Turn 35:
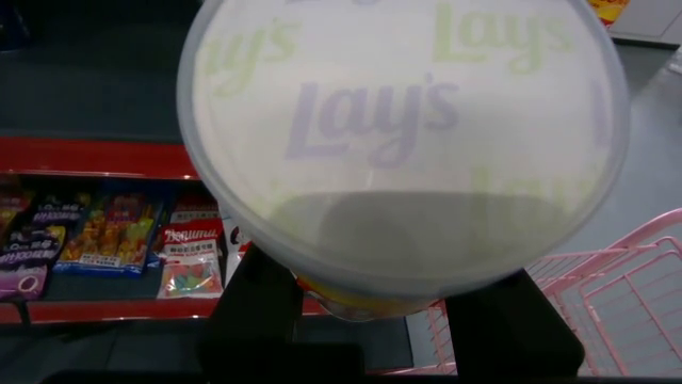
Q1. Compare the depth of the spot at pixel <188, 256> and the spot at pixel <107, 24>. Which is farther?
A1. the spot at pixel <188, 256>

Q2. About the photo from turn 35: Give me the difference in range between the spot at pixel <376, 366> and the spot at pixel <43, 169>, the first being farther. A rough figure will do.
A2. 726 millimetres

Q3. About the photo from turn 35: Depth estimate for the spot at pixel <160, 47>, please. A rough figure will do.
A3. 544 millimetres

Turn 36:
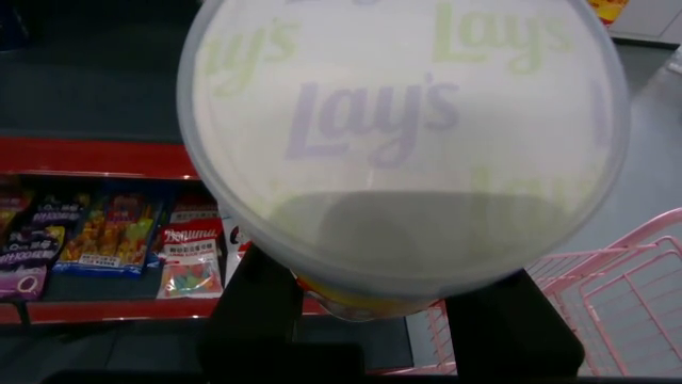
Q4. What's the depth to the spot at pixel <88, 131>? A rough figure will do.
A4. 392 millimetres

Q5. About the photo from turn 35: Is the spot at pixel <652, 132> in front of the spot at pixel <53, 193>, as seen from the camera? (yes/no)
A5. no

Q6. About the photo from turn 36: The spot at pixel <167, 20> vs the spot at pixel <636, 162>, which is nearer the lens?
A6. the spot at pixel <167, 20>

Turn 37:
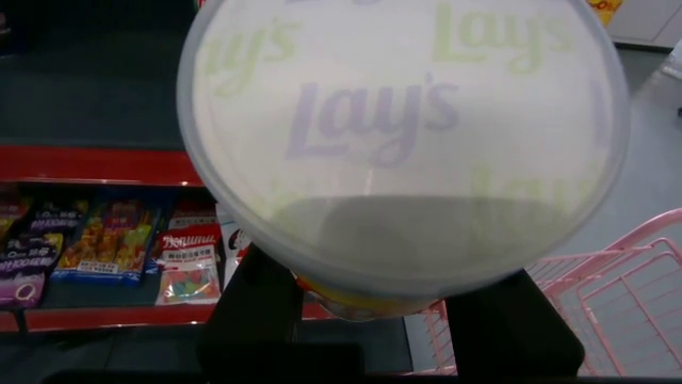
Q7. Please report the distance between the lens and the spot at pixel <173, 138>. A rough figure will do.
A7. 413 millimetres

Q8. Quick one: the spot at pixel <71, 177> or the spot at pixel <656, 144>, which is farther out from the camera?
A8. the spot at pixel <656, 144>

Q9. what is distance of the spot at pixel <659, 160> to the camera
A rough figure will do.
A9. 1872 millimetres

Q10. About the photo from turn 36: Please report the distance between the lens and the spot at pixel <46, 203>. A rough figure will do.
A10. 796 millimetres

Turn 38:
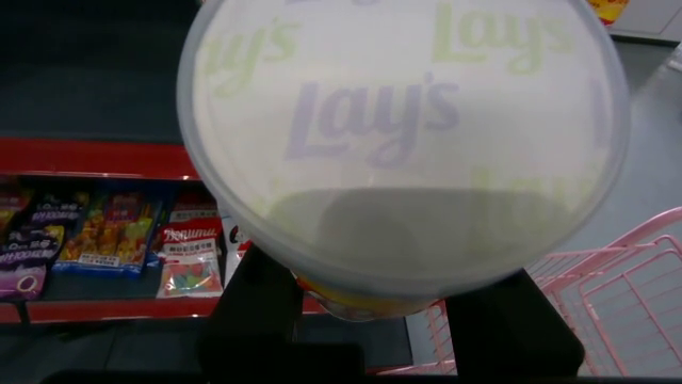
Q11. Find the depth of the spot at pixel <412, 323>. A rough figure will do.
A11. 1206 millimetres

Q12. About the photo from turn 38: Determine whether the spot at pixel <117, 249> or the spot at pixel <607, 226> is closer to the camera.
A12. the spot at pixel <117, 249>

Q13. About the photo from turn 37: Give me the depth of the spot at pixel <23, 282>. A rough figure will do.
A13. 686 millimetres

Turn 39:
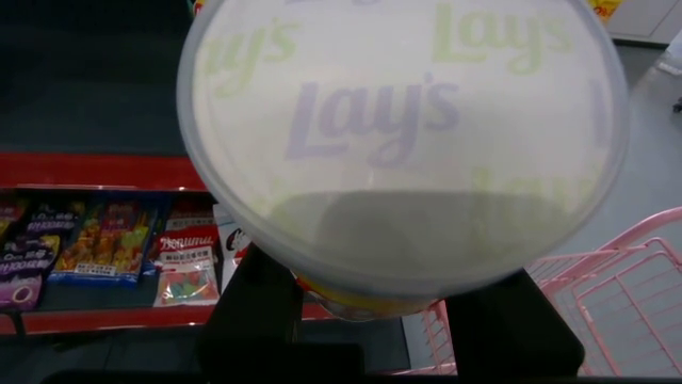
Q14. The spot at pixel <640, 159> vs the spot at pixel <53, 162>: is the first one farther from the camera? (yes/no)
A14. yes

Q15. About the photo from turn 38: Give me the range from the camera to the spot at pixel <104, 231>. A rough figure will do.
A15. 748 millimetres

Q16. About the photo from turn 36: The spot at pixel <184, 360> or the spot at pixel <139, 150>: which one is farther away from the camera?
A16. the spot at pixel <184, 360>

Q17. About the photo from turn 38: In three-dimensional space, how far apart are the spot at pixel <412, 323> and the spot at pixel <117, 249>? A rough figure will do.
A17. 919 millimetres

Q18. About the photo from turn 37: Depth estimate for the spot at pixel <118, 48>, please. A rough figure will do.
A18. 545 millimetres

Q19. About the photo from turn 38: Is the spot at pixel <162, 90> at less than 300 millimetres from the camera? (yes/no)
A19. no

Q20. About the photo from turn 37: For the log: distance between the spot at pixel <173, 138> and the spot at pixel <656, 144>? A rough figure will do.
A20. 2496 millimetres

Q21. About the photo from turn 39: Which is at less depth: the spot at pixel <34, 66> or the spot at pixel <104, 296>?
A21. the spot at pixel <34, 66>

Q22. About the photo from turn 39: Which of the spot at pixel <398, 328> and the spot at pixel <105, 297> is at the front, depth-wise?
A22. the spot at pixel <105, 297>

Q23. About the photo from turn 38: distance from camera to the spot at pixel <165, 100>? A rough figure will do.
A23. 453 millimetres

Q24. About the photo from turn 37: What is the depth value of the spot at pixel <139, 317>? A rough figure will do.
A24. 702 millimetres

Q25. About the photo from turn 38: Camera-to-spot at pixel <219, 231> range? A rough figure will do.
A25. 774 millimetres

